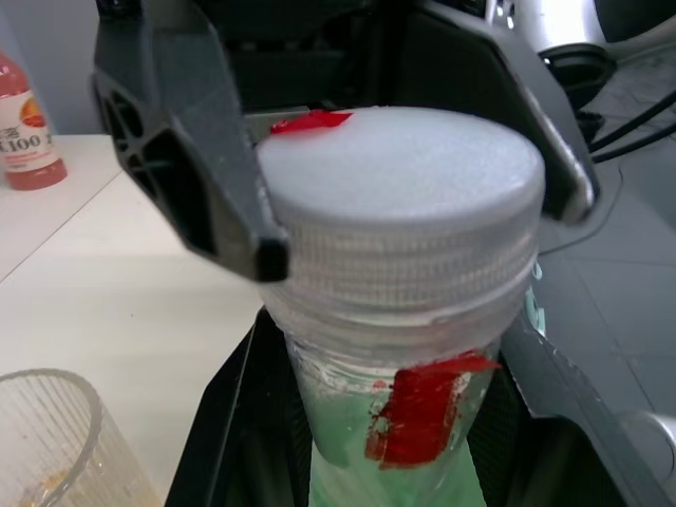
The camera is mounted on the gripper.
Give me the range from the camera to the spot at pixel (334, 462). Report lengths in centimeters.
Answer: Approx. 6.8 cm
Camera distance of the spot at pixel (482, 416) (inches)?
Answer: Approx. 2.5 in
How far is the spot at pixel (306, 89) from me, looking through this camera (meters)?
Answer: Approx. 0.094 m
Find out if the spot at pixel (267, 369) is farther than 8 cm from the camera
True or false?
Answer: False
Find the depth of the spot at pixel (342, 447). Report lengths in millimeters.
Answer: Approx. 65 mm
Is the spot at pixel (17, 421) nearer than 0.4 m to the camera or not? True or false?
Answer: True
